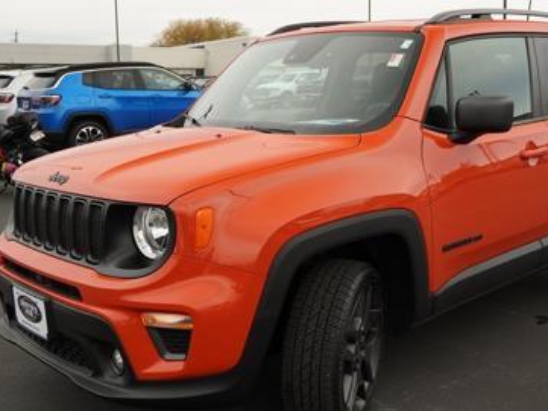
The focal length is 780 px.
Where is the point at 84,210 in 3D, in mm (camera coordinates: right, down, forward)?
(-746, 20, 3130)

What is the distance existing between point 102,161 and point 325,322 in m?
1.19

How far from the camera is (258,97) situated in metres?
4.25

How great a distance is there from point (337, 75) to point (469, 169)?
82 cm

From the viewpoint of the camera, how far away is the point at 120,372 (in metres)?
3.01

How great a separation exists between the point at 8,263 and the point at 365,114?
1783 mm

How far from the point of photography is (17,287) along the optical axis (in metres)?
3.48

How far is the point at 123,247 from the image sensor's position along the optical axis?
10.00ft

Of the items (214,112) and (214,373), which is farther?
(214,112)

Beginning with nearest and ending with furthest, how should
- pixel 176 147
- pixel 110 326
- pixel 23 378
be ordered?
1. pixel 110 326
2. pixel 176 147
3. pixel 23 378

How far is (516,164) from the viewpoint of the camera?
4.09m

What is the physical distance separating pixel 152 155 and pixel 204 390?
41.7 inches

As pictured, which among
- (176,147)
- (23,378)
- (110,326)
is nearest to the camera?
(110,326)

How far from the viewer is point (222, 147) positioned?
341cm

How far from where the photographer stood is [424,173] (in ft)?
11.6

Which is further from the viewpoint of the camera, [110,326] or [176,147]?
[176,147]

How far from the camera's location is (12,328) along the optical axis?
361 cm

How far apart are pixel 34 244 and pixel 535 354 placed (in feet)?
9.00

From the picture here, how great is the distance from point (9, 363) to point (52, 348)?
1268 millimetres

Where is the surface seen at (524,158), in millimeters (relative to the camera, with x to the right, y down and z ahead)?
(1342, -253, 4141)

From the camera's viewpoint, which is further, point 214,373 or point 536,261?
point 536,261

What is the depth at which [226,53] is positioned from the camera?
2697 inches

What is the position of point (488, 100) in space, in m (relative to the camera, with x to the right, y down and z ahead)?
(0.97, -0.47, 3.52)
